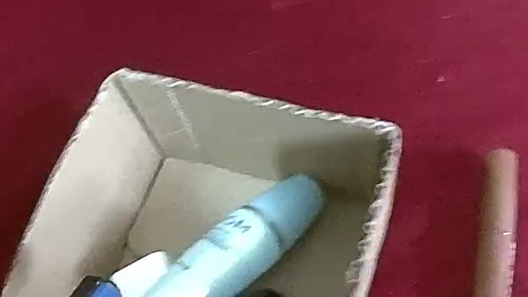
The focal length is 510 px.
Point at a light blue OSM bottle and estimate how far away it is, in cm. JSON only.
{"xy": [253, 237], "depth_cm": 18.5}
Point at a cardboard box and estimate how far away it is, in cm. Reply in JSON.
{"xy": [162, 155], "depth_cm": 23.9}
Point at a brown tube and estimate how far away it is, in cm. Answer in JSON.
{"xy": [495, 262], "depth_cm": 19.6}
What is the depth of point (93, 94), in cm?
27.3
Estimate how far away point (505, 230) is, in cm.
20.3
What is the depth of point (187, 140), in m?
0.220
